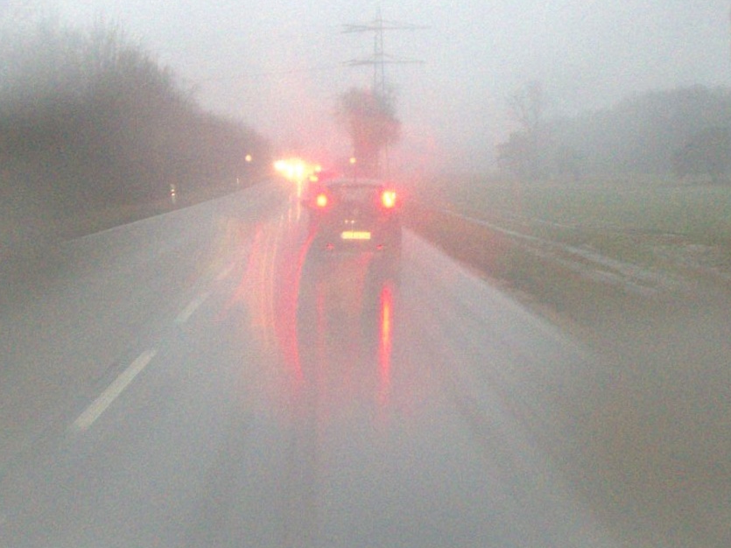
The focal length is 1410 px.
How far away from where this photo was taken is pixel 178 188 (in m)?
59.8

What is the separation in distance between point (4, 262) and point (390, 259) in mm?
6475

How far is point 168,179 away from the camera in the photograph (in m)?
59.7

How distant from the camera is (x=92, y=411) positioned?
9.15m

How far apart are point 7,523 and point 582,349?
778cm

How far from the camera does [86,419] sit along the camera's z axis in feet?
29.4

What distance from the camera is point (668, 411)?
9.65m

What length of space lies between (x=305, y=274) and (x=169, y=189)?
1447 inches

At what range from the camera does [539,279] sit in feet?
68.9

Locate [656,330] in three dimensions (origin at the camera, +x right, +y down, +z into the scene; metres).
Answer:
(2.90, 0.53, 14.19)

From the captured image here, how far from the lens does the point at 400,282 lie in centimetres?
2366

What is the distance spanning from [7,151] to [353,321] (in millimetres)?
22479

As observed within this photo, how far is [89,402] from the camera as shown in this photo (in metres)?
9.34

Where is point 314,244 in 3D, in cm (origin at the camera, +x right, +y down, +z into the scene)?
(-84, -47, 2354)

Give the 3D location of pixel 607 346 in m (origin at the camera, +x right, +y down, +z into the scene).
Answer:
(2.31, 0.65, 13.52)

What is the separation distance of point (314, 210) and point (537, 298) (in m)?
6.30

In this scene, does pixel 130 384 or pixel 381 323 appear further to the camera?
pixel 381 323

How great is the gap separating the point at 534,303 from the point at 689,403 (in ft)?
26.8

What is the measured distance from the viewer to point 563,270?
22801 millimetres
